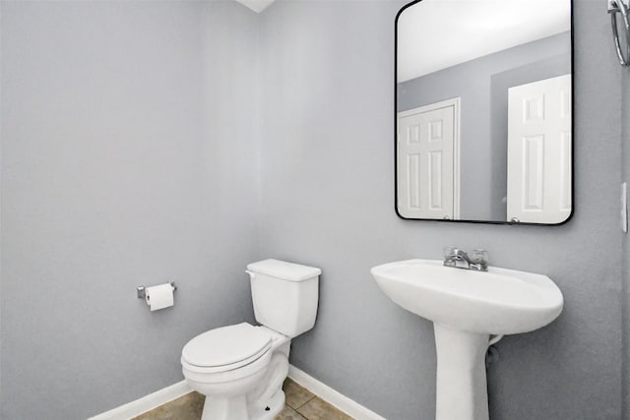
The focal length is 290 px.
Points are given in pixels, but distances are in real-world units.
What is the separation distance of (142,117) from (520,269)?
191 centimetres

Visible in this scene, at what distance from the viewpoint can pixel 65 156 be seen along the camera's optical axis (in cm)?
138

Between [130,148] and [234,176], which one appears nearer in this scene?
[130,148]

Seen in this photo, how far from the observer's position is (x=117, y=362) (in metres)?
1.54

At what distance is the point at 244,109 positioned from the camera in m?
2.04

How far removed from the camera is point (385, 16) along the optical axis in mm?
1406

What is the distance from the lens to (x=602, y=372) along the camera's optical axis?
92 centimetres

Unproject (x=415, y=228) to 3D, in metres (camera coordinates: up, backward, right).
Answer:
(-0.08, -1.33, 0.46)

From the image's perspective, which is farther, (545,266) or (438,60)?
(438,60)

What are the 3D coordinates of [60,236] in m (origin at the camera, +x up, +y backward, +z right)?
(-0.12, -1.38, -1.20)

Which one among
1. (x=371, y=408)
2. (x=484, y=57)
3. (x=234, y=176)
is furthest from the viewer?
(x=234, y=176)

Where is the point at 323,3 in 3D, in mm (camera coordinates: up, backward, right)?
(1169, -1659, 47)

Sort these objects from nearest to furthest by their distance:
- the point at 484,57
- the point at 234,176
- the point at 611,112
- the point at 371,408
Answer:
the point at 611,112
the point at 484,57
the point at 371,408
the point at 234,176

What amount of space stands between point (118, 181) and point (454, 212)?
5.37ft

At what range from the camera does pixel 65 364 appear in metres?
1.40

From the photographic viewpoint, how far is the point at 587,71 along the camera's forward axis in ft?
3.05

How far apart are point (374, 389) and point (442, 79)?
1515mm

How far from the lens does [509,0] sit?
107cm

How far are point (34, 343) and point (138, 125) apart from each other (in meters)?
1.14

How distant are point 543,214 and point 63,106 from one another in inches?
80.8

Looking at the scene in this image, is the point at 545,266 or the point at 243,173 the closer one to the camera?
the point at 545,266

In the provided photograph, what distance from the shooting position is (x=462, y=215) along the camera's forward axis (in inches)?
46.9

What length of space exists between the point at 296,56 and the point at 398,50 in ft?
2.35
